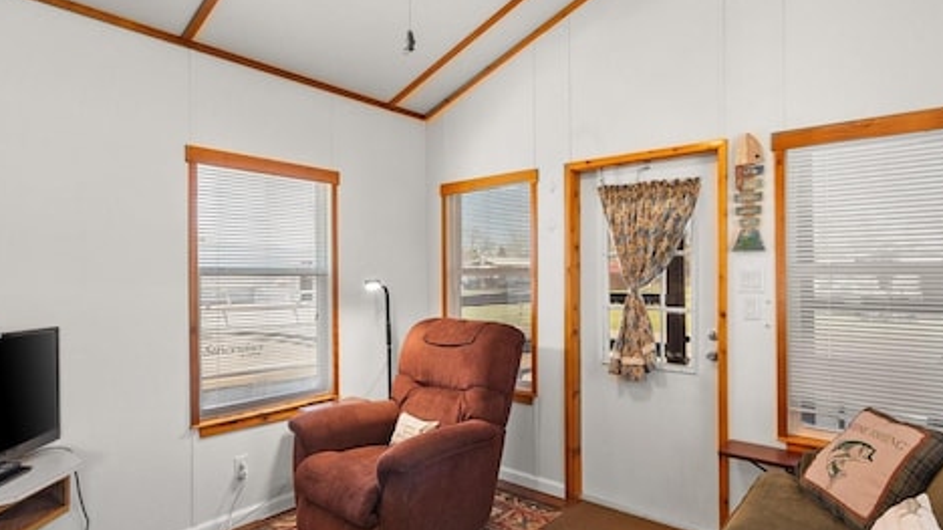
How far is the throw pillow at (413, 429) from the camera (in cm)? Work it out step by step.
Edges: (394, 425), (438, 425)
True span ≈ 24.4 cm
Span in the image = 438 - 394 = 44 px
Focal length ≈ 550 px
Depth = focal length * true span / span in the image = 550 * 24.4 / 44 = 305.0 cm
